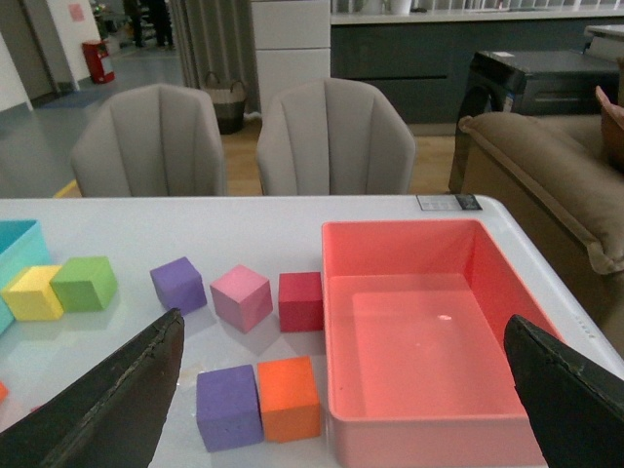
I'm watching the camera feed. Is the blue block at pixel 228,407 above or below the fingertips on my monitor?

below

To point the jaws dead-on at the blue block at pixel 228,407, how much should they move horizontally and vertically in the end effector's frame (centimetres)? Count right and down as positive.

(-9.4, 27.5)

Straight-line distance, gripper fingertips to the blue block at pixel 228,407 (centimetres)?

34.0

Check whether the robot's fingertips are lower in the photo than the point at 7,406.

no

